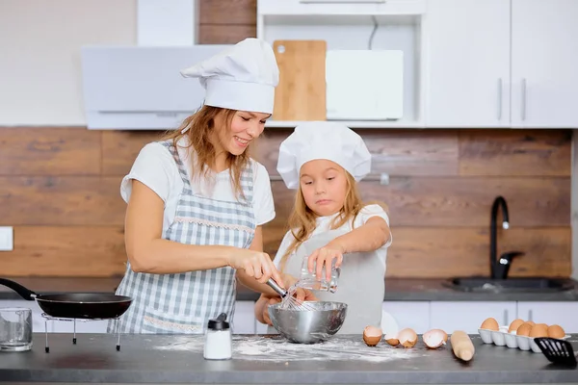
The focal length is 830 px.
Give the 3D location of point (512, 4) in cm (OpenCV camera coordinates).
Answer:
(88, -74, 325)

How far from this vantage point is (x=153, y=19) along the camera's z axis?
3.25m

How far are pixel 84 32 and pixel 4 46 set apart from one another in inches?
13.9

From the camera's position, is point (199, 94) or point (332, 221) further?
point (199, 94)

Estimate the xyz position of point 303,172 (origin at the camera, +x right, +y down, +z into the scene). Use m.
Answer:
(0.05, -0.06, 2.58)

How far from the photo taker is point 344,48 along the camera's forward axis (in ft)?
11.6

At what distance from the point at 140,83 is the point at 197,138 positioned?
1023 millimetres

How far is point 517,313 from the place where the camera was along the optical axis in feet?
10.3

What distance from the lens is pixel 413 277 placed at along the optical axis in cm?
361

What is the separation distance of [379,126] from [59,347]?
181cm

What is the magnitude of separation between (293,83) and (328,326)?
5.10 ft

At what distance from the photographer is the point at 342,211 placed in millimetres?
2574

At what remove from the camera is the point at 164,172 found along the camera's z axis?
86.9 inches

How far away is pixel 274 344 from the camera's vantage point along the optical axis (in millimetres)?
1947

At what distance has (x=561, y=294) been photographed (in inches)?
124

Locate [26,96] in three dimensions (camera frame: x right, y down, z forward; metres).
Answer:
(-1.14, -0.41, 3.58)

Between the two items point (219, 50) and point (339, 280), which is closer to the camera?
point (339, 280)

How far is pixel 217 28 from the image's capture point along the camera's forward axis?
3551 millimetres

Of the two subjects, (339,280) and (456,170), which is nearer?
(339,280)

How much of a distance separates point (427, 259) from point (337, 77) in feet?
2.90

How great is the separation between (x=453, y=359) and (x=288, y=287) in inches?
21.9
